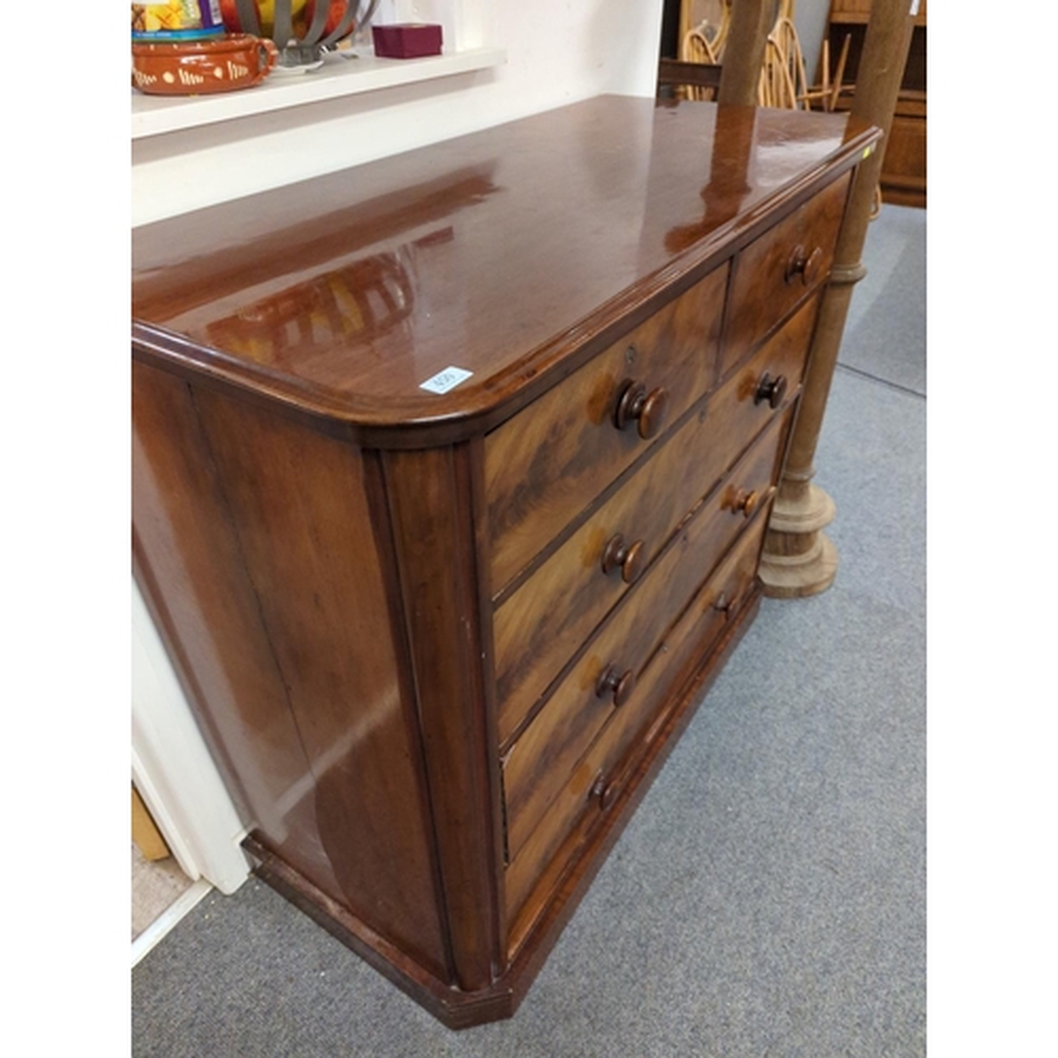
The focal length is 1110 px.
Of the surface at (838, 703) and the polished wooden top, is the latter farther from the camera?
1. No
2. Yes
1
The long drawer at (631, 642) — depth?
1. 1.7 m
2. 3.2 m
1
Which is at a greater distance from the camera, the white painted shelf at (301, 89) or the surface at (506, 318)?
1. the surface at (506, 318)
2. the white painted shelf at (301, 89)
2
